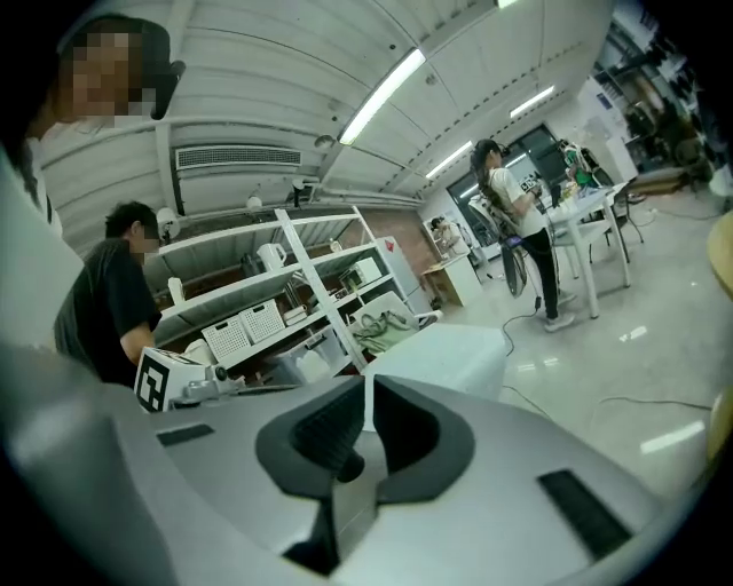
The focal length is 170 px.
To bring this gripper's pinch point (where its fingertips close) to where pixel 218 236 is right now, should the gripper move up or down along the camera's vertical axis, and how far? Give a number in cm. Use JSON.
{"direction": "up", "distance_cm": 43.7}

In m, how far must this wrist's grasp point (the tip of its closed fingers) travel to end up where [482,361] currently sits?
0.48

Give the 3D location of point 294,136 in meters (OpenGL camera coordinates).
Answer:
(-0.784, 1.732, -1.466)

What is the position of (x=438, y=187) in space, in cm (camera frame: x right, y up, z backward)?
(214.1, 303.9, -436.6)

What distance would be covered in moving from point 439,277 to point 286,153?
9.648 ft

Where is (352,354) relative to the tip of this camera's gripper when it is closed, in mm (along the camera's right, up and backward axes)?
(-94, -457, -1224)

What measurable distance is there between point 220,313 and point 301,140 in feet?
6.70

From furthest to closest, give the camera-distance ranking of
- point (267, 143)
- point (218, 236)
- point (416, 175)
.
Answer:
point (416, 175) > point (267, 143) > point (218, 236)

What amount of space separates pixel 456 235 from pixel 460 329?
8.849 ft

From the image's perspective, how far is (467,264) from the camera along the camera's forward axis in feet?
8.28

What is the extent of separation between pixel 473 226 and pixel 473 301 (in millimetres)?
3017

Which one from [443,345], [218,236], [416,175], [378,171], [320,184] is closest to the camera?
[443,345]

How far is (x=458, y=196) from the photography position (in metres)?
4.20

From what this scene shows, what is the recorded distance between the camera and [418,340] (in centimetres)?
79.1

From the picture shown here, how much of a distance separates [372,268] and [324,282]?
0.66m

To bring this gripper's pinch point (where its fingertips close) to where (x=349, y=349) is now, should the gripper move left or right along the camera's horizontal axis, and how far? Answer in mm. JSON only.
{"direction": "left", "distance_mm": 112}

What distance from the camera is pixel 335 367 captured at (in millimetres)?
1196

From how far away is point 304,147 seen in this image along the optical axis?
167.5 cm

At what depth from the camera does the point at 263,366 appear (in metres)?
1.28

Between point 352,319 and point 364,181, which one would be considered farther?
point 364,181

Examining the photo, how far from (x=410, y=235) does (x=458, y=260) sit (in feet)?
6.21

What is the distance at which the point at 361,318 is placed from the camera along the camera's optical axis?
1428 millimetres

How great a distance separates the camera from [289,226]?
1.36 m

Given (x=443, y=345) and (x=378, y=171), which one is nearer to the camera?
(x=443, y=345)

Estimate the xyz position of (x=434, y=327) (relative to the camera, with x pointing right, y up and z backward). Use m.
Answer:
(0.355, -0.189, -0.828)

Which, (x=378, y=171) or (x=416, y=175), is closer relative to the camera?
(x=378, y=171)

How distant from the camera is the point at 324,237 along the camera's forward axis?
2.15m
